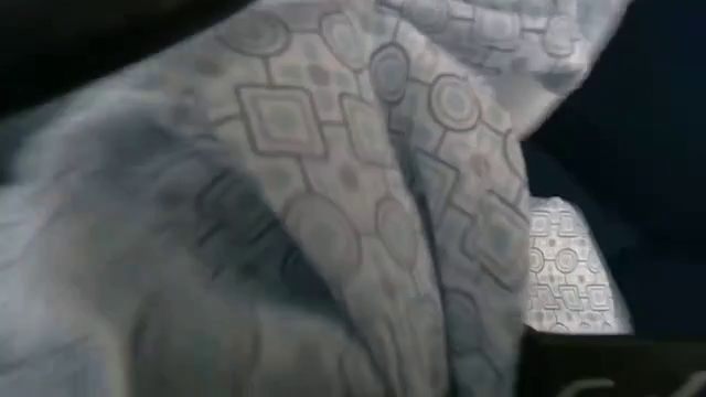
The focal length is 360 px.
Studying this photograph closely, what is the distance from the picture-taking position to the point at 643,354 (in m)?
0.037

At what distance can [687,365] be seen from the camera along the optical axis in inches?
1.45

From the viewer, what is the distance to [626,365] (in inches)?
1.45

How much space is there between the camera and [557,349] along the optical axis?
0.119 ft

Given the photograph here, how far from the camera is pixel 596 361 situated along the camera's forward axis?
3.7cm

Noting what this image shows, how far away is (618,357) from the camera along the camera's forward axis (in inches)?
1.45
